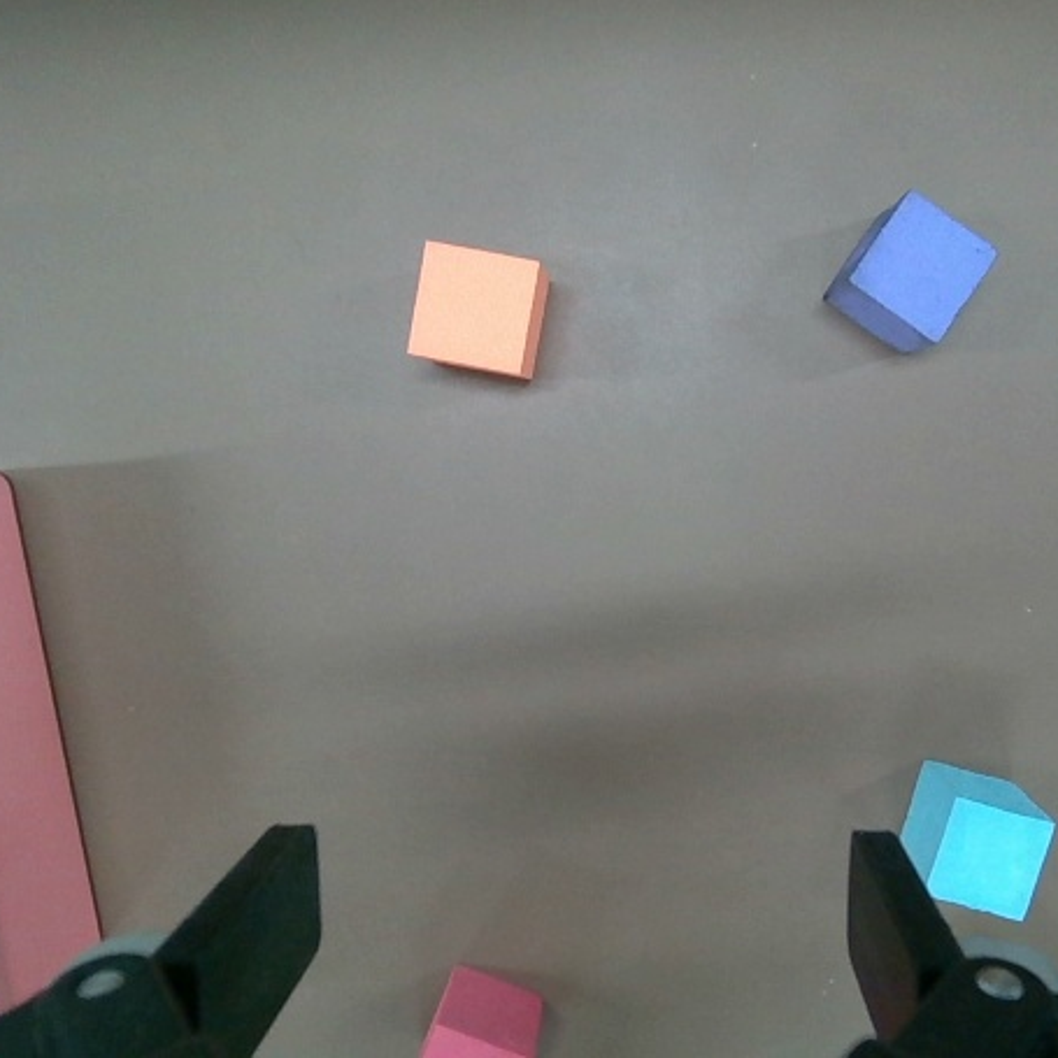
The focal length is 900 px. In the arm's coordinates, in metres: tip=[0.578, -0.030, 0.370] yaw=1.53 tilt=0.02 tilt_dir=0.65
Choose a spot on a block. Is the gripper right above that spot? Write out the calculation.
Block: at (975, 835)
Where the gripper would land: (619, 548)
Offset right in the picture ≈ 0.198 m
Offset up in the picture ≈ -0.158 m
Picture right, in the arm's axes = (cos(yaw), sin(yaw)) = (cos(1.53), sin(1.53)) = (0.041, 0.999)
Picture up, in the arm's axes = (-sin(yaw), cos(yaw)) = (-0.999, 0.041)
Move = offset right × picture right + offset up × picture up = 0.198 × (0.041, 0.999) + (-0.158) × (-0.999, 0.041) = (0.166, 0.191) m
Target = tip + move = (0.578, -0.030) + (0.166, 0.191) = (0.744, 0.161) m
Length of the move = √(0.166² + 0.191²) = 0.253 m
Lined up (within 0.02 m)? 0.253 ≥ 0.02, so no
